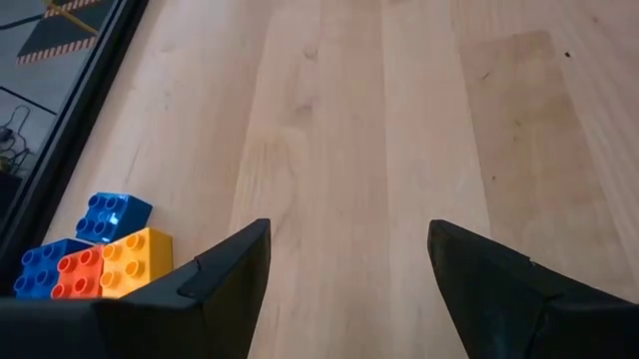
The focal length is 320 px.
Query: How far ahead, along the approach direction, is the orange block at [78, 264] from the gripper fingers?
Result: Looking down the gripper's axis, the fingertips are behind the orange block at [78, 264] by 6.3 centimeters.
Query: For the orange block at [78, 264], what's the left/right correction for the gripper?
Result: The TCP must translate sideways to align with the orange block at [78, 264], by 15.4 centimeters left.
